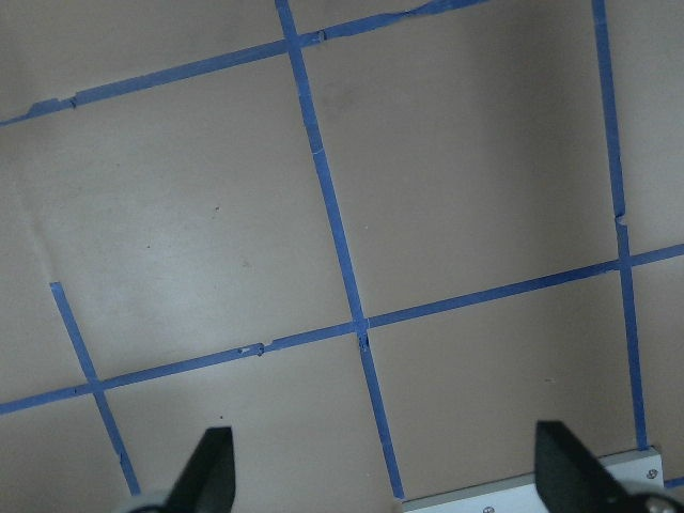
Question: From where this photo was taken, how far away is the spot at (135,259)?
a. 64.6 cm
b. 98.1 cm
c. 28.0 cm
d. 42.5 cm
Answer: d

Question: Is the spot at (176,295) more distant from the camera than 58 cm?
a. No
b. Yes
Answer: a

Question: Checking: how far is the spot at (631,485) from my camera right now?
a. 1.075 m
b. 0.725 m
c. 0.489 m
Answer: c

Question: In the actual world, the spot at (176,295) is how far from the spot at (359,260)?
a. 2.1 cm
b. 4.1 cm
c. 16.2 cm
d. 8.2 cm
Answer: c

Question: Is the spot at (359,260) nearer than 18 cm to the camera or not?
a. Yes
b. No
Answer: b

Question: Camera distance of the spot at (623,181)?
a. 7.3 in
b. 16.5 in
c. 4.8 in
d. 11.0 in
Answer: b

